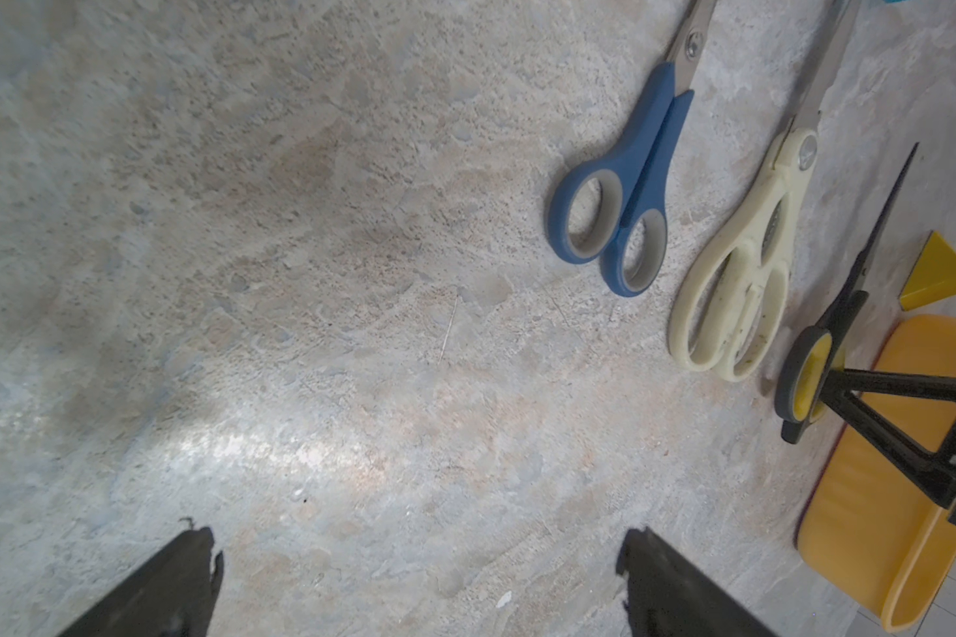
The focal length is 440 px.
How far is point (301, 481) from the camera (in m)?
0.14
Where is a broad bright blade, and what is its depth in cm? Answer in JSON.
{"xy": [827, 71], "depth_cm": 20.9}
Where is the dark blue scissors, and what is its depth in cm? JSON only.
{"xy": [631, 169], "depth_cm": 16.2}
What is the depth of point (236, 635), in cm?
14.1
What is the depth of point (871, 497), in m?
0.34
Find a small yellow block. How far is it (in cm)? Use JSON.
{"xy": [940, 277], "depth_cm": 34.6}
